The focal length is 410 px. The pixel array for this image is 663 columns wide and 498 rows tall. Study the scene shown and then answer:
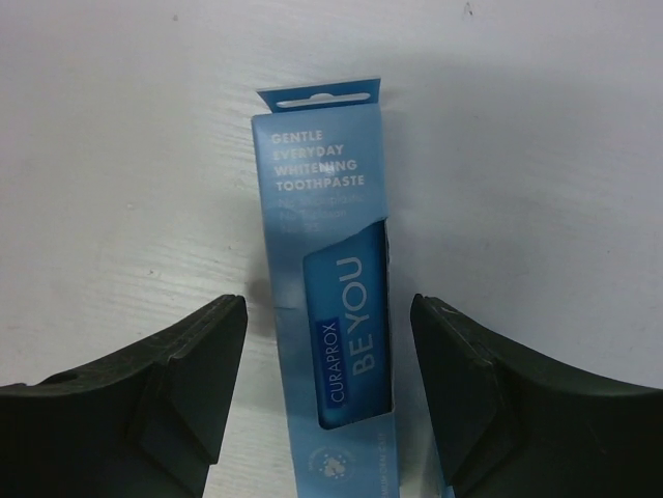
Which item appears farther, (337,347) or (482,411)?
(337,347)

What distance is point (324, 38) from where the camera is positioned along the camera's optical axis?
0.449 ft

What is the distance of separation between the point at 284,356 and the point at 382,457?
4.8cm

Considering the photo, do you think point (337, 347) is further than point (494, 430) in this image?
Yes

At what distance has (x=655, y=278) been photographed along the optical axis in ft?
0.482

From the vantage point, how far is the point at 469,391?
9.2 centimetres

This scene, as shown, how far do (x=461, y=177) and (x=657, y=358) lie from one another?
10.4 centimetres

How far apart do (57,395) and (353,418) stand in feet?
0.322

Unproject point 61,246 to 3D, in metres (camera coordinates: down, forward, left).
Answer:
(0.000, 0.162, 0.107)

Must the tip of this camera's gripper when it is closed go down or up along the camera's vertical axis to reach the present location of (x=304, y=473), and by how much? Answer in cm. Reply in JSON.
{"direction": "down", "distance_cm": 5.9}

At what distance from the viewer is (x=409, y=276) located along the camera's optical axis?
15.4cm

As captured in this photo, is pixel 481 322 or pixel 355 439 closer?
pixel 355 439

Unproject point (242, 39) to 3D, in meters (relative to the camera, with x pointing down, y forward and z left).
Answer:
(-0.071, 0.139, 0.030)

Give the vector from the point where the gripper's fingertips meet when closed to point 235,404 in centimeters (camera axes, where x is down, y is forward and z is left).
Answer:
(4.8, 2.4, 3.7)

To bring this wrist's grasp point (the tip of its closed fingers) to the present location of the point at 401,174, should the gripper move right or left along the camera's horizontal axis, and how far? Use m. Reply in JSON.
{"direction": "right", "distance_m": 0.029}

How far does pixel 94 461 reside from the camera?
0.199 feet

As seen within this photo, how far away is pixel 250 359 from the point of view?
0.549 ft

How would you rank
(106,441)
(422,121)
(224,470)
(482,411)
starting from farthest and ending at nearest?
(224,470) > (422,121) > (482,411) > (106,441)

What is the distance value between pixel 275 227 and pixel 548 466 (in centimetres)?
8.6

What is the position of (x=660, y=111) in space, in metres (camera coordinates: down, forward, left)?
(-0.045, 0.134, -0.110)

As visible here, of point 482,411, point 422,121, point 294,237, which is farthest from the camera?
point 422,121

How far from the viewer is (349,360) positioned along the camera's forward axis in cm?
13.0

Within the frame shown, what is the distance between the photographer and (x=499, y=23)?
0.132m

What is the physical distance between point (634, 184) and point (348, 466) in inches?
5.45

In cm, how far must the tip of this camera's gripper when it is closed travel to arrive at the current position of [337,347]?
2.5

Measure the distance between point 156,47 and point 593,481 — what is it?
0.165 meters

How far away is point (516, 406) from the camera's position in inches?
2.74
